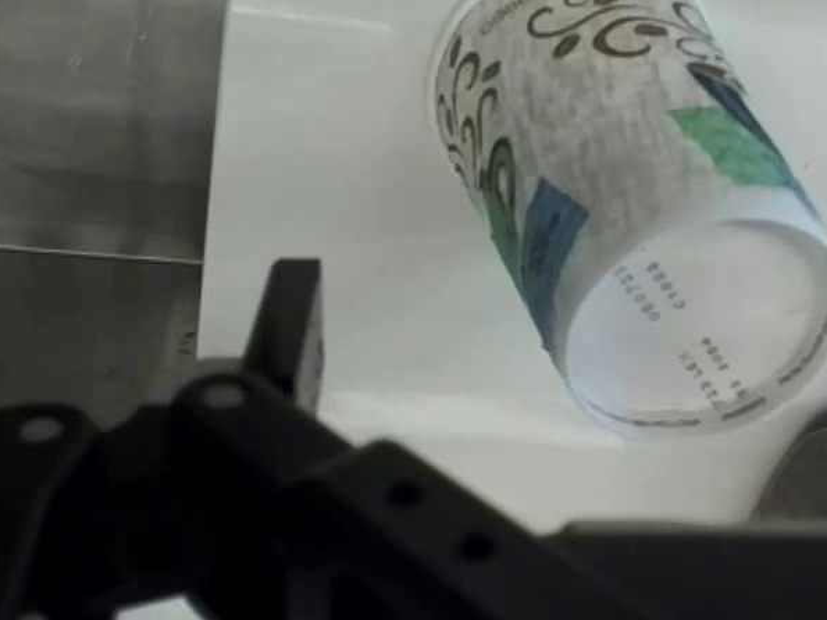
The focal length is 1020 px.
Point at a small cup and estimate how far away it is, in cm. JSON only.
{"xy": [662, 245], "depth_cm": 19.7}
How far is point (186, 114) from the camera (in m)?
0.50
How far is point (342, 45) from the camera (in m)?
0.29
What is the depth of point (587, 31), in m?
0.25
